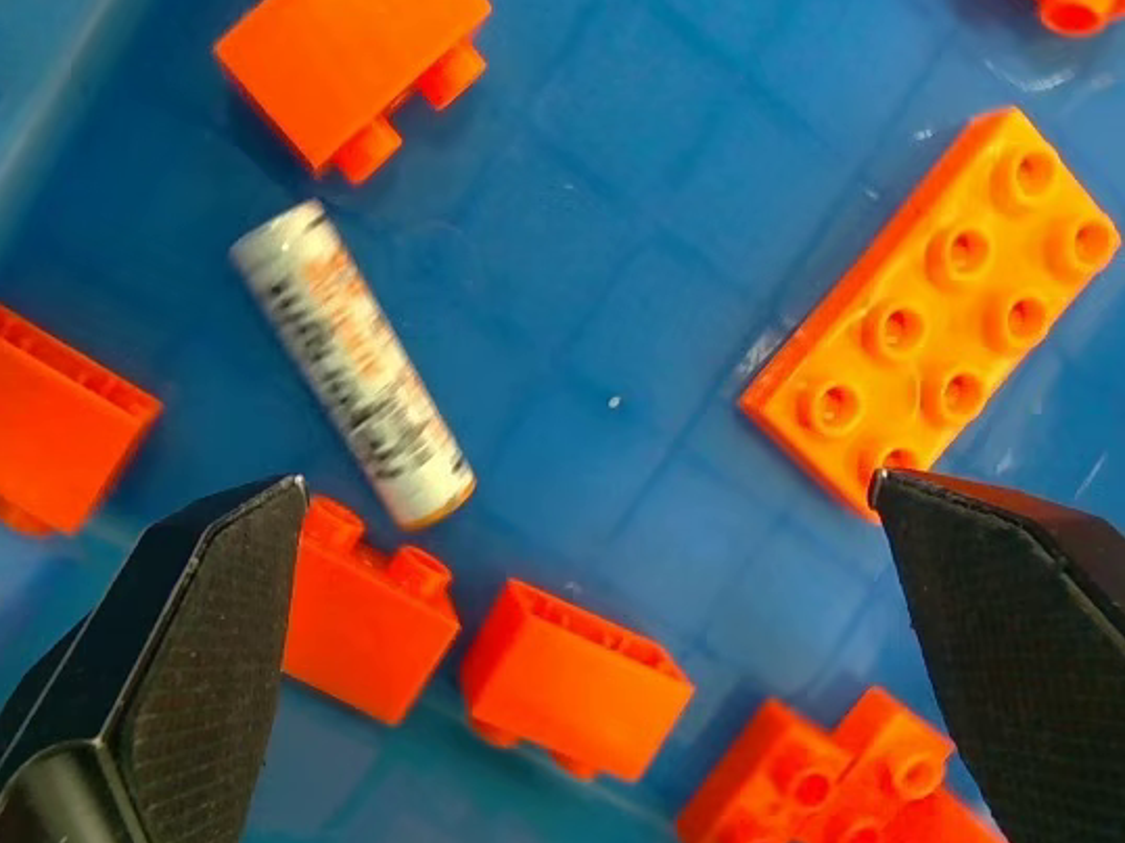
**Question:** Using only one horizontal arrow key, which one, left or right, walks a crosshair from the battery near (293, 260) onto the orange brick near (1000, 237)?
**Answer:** right

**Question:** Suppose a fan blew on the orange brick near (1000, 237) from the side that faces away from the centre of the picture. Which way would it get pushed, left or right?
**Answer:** left

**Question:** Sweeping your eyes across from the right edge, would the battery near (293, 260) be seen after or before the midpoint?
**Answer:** after

